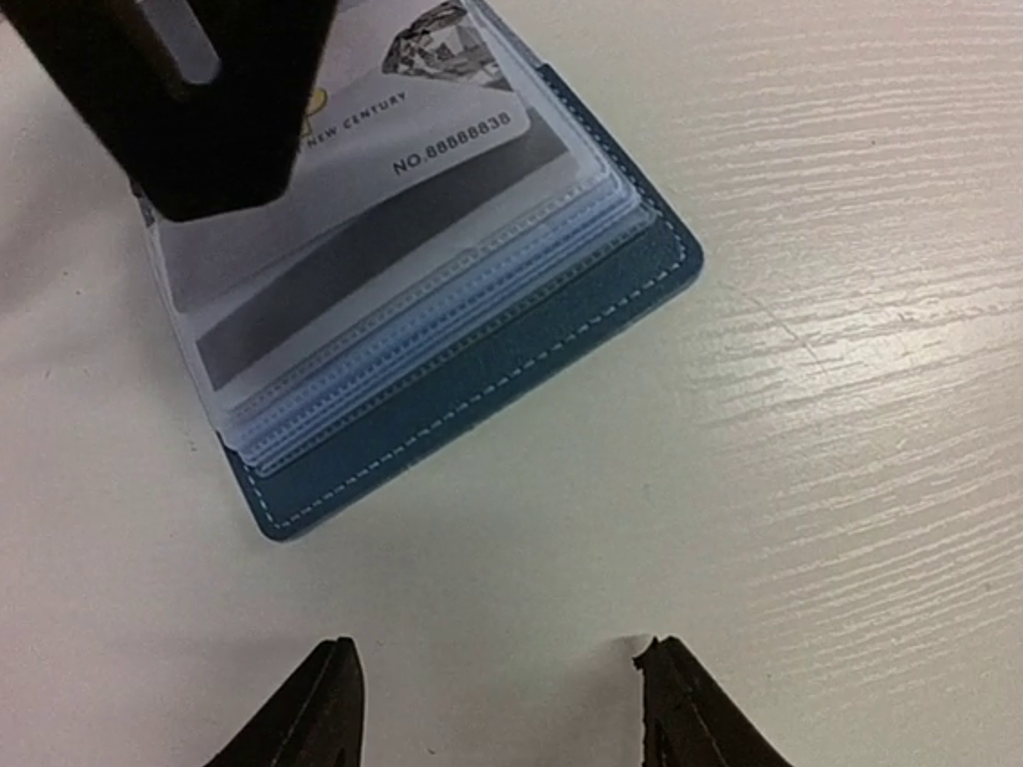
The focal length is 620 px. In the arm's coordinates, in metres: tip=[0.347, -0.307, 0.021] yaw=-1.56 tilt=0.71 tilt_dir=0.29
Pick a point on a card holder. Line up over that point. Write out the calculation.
Card holder: at (498, 365)
Spot straight below the gripper: (515, 654)
Error right in the picture: about -0.001 m
Error up in the picture: about 0.054 m
Picture right, in the arm's axes = (cos(yaw), sin(yaw)) = (cos(-1.56), sin(-1.56)) = (0.011, -1.000)
Picture up, in the arm's axes = (-sin(yaw), cos(yaw)) = (1.000, 0.011)
Move = error right * picture right + error up * picture up = -0.001 * (0.011, -1.000) + 0.054 * (1.000, 0.011) = (0.054, 0.002) m
New position = tip + move = (0.347, -0.307) + (0.054, 0.002) = (0.401, -0.305) m
Length of the move = sqrt(0.054^2 + 0.002^2) = 0.054 m
Lined up before the move (within 0.02 m)? 0.054 >= 0.02, so no
